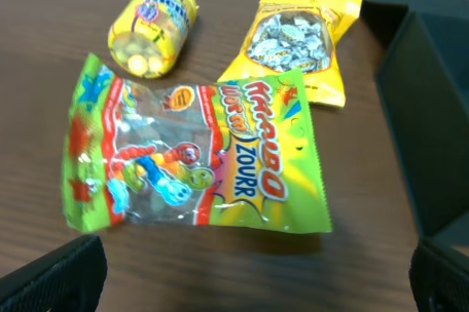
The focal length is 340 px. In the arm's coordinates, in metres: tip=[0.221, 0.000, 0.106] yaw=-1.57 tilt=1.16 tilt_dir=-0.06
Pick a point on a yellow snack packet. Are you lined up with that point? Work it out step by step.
Yellow snack packet: pixel (299, 43)
Spot straight below the gripper: below the picture
Gap right in the picture ~ 0.054 m
Gap up in the picture ~ 0.235 m
Picture right, in the arm's axes = (cos(yaw), sin(yaw)) = (cos(-1.57), sin(-1.57)) = (0.001, -1.000)
Picture up, in the arm's axes = (-sin(yaw), cos(yaw)) = (1.000, 0.001)
Move = gap right * picture right + gap up * picture up = 0.054 * (0.001, -1.000) + 0.235 * (1.000, 0.001) = (0.235, -0.054) m
New position = tip + move = (0.221, 0.000) + (0.235, -0.054) = (0.456, -0.054) m
Length of the move = sqrt(0.235**2 + (-0.054)**2) = 0.241 m
Lined up (within 0.02 m)? 0.241 >= 0.02, so no
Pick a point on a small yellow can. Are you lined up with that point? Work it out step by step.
Small yellow can: pixel (152, 26)
Spot straight below the gripper: below the picture
Gap right in the picture ~ -0.074 m
Gap up in the picture ~ 0.201 m
Picture right, in the arm's axes = (cos(yaw), sin(yaw)) = (cos(-1.57), sin(-1.57)) = (0.001, -1.000)
Picture up, in the arm's axes = (-sin(yaw), cos(yaw)) = (1.000, 0.001)
Move = gap right * picture right + gap up * picture up = -0.074 * (0.001, -1.000) + 0.201 * (1.000, 0.001) = (0.201, 0.074) m
New position = tip + move = (0.221, 0.000) + (0.201, 0.074) = (0.422, 0.074) m
Length of the move = sqrt(0.201**2 + 0.074**2) = 0.214 m
Lined up (within 0.02 m)? 0.214 >= 0.02, so no
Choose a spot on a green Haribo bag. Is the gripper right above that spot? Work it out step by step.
Green Haribo bag: pixel (190, 151)
Spot straight below the gripper: below the picture
Gap right in the picture ~ -0.030 m
Gap up in the picture ~ 0.104 m
Picture right, in the arm's axes = (cos(yaw), sin(yaw)) = (cos(-1.57), sin(-1.57)) = (0.001, -1.000)
Picture up, in the arm's axes = (-sin(yaw), cos(yaw)) = (1.000, 0.001)
Move = gap right * picture right + gap up * picture up = -0.030 * (0.001, -1.000) + 0.104 * (1.000, 0.001) = (0.104, 0.030) m
New position = tip + move = (0.221, 0.000) + (0.104, 0.030) = (0.325, 0.030) m
Length of the move = sqrt(0.104**2 + 0.030**2) = 0.108 m
Lined up (within 0.02 m)? 0.108 >= 0.02, so no
